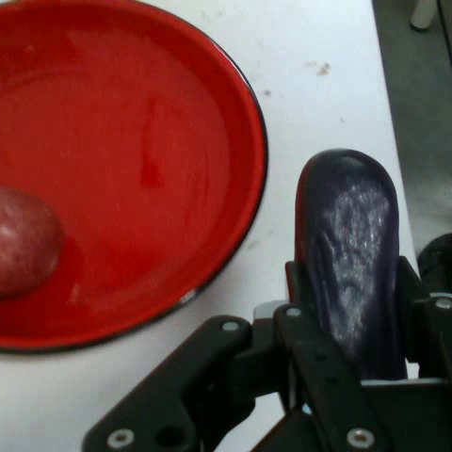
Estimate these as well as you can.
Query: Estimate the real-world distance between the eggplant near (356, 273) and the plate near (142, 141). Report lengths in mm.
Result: 244 mm
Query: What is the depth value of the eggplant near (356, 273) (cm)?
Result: 17.8 cm
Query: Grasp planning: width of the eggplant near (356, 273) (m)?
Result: 0.031 m
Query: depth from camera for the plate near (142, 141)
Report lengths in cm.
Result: 38.4 cm
